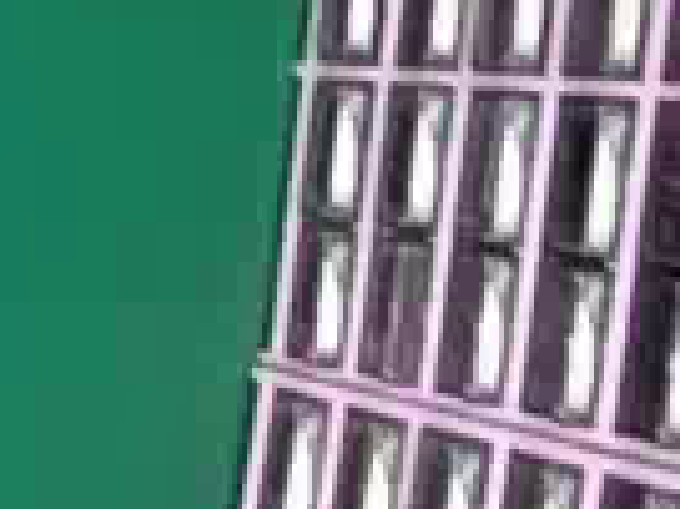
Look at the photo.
pixel (304,335) camera depth	60.7cm
dist pixel (657,52) to pixel (304,335)	22.1cm
pixel (617,57) camera depth	53.5cm
line length pixel (138,345) to pixel (425,314)	14.8cm
distance camera to pixel (138,345)	52.8cm
estimated depth of pixel (481,481)	55.8cm
